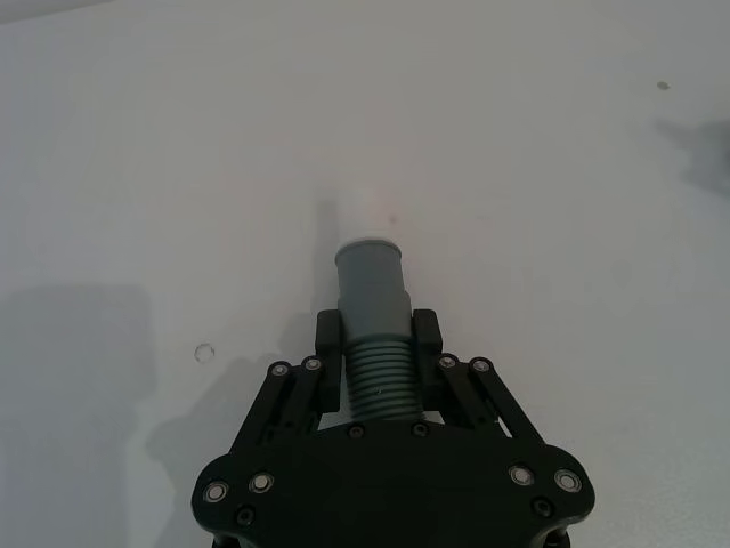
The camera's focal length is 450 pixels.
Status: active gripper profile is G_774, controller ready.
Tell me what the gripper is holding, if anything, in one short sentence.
The gripper is holding a grey hose with a smooth end and a ribbed section.

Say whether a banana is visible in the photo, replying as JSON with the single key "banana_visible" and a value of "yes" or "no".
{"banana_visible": "no"}

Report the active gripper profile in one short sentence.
The active gripper profile is G_774.

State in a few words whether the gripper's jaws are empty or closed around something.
Closed around something

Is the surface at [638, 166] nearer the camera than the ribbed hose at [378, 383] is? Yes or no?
No.

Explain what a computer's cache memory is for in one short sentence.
Cache memory keeps frequently used data close to the processor so it can be accessed quickly.

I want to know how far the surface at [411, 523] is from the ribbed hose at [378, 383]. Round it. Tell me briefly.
My estimate is 0.06 m.

